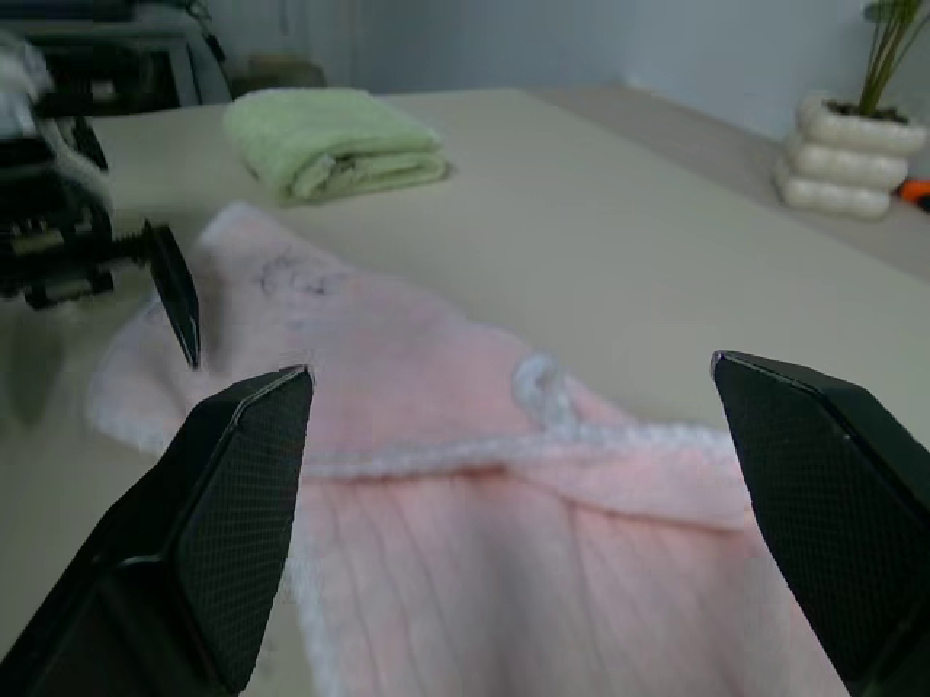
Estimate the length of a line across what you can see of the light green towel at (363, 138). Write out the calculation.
True span ≈ 15.5 cm
Edge pixels: (240, 149), (433, 133)
Apparent span = √((433 - 240)² + (149 - 133)²) = 194 px
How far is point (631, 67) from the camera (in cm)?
82.9
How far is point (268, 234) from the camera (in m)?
0.390
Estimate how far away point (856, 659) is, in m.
0.065
